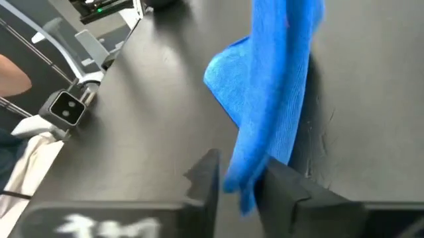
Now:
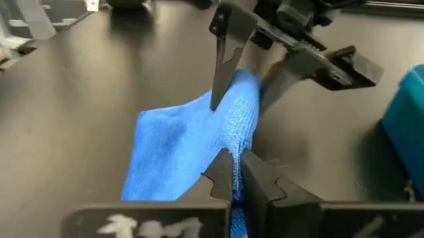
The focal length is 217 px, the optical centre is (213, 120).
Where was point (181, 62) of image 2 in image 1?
[222, 26]
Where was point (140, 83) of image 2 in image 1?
[194, 54]
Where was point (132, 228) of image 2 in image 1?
on the gripper
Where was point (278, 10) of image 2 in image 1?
out of view
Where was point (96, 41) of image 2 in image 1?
[149, 39]
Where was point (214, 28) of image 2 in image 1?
moved
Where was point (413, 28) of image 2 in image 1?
out of view
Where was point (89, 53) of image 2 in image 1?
[147, 49]
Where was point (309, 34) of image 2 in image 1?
moved
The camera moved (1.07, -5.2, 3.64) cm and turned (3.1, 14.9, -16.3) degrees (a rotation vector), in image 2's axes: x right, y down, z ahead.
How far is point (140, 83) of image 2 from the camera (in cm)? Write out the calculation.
In image 1: (194, 54)
Lens distortion: small
Without the rotation = (194, 54) rotated by (-3.1, -14.9, 16.3) degrees = (155, 53)
Parallax in y = 53 - 83 = -30 px
Pixels from centre = 53 - 120 = -67 px
Depth = (focal length * move down - pixels from centre * move ahead) / parallax = (217 * (-5.2) - (-67) * 3.64) / (-30) = (-1128.4 - (-243.88)) / (-30) = -884.52 / (-30) = 29.5 cm
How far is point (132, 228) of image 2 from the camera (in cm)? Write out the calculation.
In image 1: it moves with the camera, so can't triangulate
Depth ~ 3.7 cm
